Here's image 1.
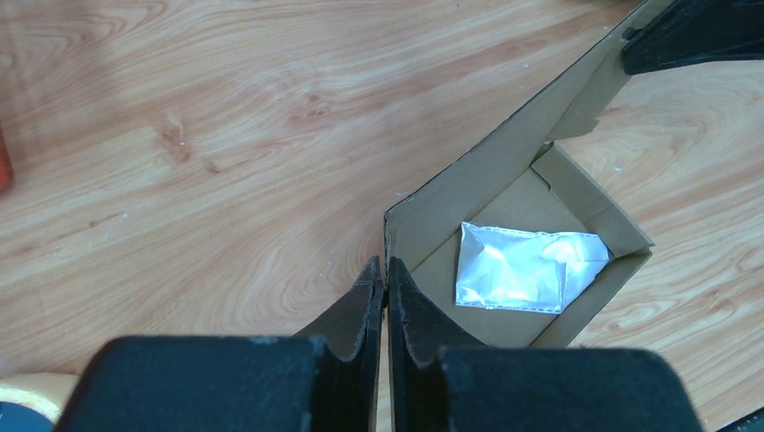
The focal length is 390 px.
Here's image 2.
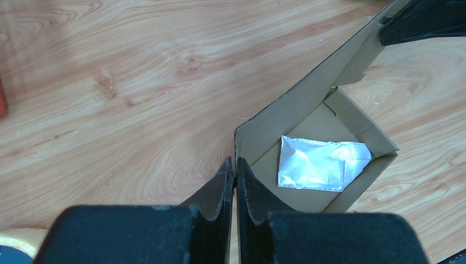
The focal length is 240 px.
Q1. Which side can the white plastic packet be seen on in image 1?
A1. right

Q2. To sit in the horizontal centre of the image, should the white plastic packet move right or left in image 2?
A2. left

